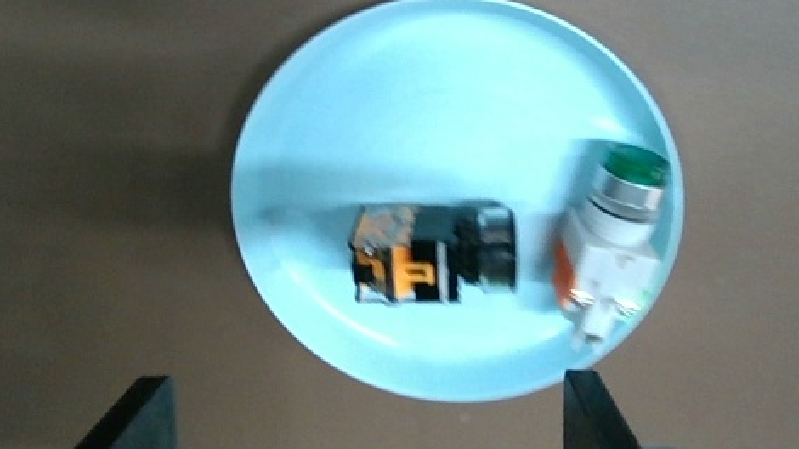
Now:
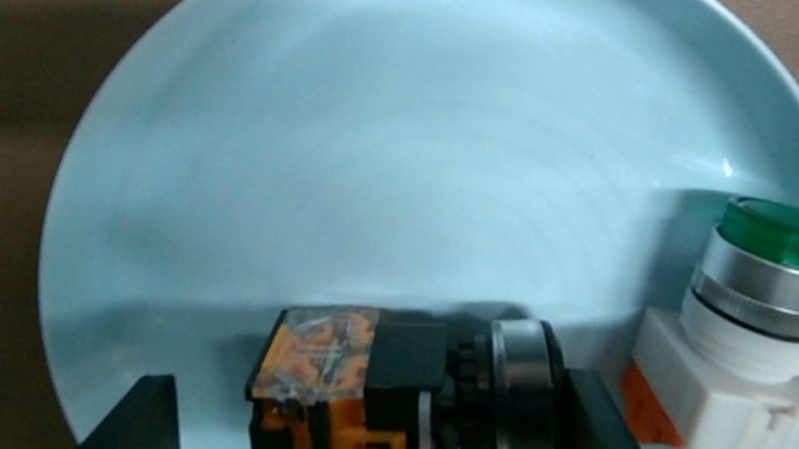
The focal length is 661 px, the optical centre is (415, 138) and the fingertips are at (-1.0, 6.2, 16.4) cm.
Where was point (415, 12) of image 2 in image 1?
[438, 39]
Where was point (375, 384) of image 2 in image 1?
[416, 240]
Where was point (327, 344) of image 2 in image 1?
[389, 222]
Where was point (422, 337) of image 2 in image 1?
[441, 218]
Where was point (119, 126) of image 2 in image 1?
[271, 103]
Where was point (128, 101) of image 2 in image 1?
[277, 89]
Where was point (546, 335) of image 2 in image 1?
[510, 217]
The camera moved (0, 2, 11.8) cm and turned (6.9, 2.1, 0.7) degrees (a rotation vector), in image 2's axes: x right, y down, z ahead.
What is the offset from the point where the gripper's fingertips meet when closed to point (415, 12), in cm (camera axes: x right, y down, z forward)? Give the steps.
Match in image 1: (438, 39)
Lens distortion: small
With the camera's turn undone = (438, 39) rotated by (-6.9, -2.1, -0.7) degrees = (413, 119)
Shift in y = 119 - 12 = 107 px
Pixels from centre = 119 - 138 = -19 px
Depth = (focal length * move down - pixels from centre * move ahead) / shift = (661 * 2 - (-19) * 11.8) / 107 = (1322 - (-224.2)) / 107 = 1546.2 / 107 = 14.5 cm
Right of the camera = (x - centre x) * depth / focal length = (415 - 415) * 14.5 / 661 = 0.0 cm
Down from the camera = (y - centre y) * depth / focal length = (12 - 138) * 14.5 / 661 = -2.8 cm
From the fingertips = (right, down, depth) - fingertips = (0.0, -2.8, 14.5) - (-1.0, 6.2, 16.4) = (1.0, -9.0, -1.9) cm
Would the fingertips close on that exact spot? no
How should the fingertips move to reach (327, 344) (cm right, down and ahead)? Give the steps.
Match in image 1: (389, 222)
Lens distortion: small, but there's too little parallax to triangulate reliably
Depth by eye ≈ 14.8 cm
Right of the camera = (x - centre x) * depth / focal length = (327 - 415) * 14.8 / 661 = -2.0 cm
Down from the camera = (y - centre y) * depth / focal length = (344 - 138) * 14.8 / 661 = 4.6 cm
From the fingertips = (right, down, depth) - fingertips = (-2.0, 4.6, 14.8) - (-1.0, 6.2, 16.4) = (-1.0, -1.6, -1.6) cm
Would the fingertips close on that exact spot? maybe
